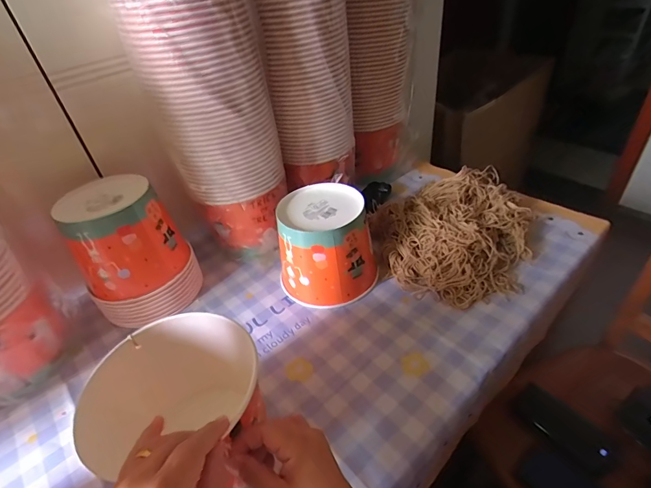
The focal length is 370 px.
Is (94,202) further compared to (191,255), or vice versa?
(191,255)

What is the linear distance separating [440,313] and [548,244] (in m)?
0.251

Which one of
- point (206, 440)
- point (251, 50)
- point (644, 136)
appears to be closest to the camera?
point (206, 440)

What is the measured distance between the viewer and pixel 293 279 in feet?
1.863

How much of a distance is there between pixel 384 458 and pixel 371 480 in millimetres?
26

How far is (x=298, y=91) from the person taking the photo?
1.905 feet

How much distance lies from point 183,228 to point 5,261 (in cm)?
35.9

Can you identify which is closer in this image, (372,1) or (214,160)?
(214,160)

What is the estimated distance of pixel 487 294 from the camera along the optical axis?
0.544 meters

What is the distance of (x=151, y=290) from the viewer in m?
0.559

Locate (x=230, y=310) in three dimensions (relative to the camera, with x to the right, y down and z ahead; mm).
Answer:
(-150, 107, 589)

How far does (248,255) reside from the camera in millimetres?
663

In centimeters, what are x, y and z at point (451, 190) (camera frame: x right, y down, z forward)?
(22.7, -9.7, 67.0)

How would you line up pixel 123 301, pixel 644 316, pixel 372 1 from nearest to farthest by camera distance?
pixel 123 301 → pixel 372 1 → pixel 644 316

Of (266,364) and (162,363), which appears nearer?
(162,363)

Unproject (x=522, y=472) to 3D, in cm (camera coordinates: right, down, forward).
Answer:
(32.8, 38.2, 61.6)

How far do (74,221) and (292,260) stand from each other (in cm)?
29.5

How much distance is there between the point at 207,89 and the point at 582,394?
100.6 centimetres

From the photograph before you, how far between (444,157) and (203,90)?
996 millimetres

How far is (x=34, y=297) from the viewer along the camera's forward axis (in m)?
0.484

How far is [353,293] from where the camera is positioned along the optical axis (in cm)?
56.6

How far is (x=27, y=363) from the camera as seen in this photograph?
478 mm

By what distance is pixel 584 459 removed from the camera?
0.613 meters
